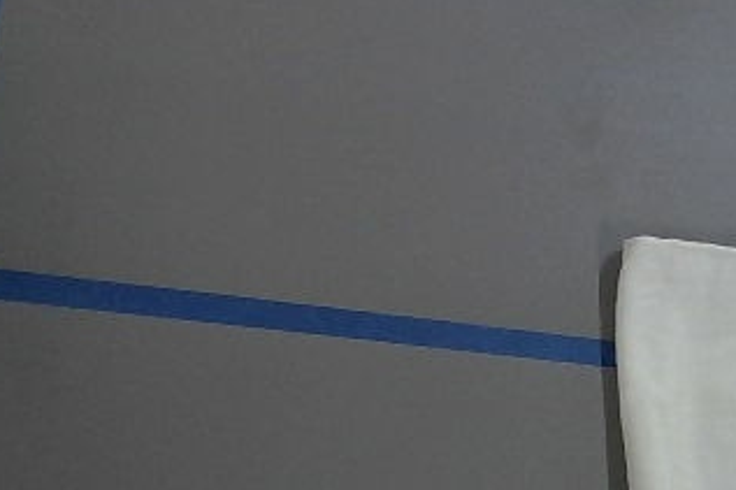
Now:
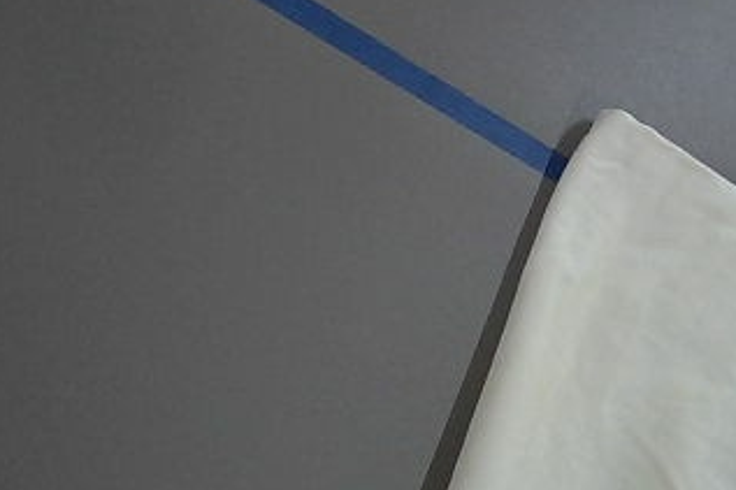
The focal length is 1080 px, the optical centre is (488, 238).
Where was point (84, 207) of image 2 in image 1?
out of view
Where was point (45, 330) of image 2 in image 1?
out of view
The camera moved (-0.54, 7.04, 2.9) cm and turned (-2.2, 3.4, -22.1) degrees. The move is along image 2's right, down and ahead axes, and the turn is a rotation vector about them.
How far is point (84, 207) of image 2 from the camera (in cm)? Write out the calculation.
Same point in image 1: out of view, so can't triangulate
Depth ≈ 31.0 cm
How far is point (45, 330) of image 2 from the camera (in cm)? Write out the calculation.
Same point in image 1: out of view, so can't triangulate
Depth ≈ 30.2 cm
